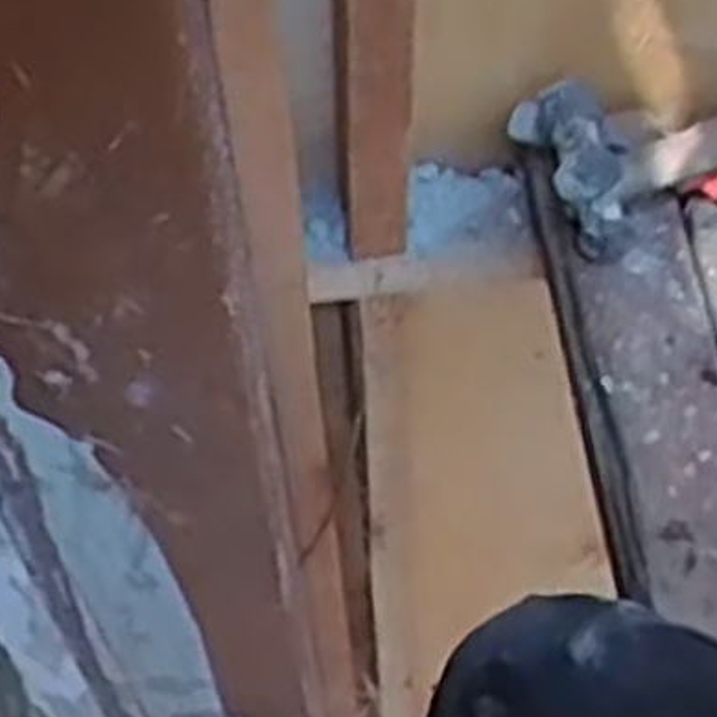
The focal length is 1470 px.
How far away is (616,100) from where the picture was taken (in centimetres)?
83.4

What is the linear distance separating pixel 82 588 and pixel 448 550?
16.88 inches

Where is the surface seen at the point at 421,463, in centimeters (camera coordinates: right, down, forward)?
(4.8, 8.0, 112.0)

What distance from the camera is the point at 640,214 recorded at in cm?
77.8

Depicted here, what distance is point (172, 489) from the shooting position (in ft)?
2.684

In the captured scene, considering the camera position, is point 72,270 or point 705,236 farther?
point 705,236

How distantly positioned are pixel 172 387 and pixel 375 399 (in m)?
0.290

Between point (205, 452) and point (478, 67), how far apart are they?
256 mm

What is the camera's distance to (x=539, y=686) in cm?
58.3

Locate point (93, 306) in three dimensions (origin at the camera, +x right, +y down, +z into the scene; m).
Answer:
(-0.120, -0.023, 0.679)

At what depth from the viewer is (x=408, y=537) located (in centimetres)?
122.0

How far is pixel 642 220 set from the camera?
0.778m

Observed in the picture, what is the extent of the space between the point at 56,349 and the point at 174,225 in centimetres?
10.6

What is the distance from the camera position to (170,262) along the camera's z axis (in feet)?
2.154

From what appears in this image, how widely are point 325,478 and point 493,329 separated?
0.610ft

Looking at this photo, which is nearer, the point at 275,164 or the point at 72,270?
the point at 72,270

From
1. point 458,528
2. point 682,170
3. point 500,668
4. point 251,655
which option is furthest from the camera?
point 458,528

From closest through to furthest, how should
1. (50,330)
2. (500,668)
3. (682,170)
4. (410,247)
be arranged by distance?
(500,668) < (50,330) < (682,170) < (410,247)

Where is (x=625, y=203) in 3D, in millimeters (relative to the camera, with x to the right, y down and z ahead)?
(141, -82, 774)

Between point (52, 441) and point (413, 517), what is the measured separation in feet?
1.529

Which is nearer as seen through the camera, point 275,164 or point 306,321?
point 275,164

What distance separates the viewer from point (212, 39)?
689 millimetres

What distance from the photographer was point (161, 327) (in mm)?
696
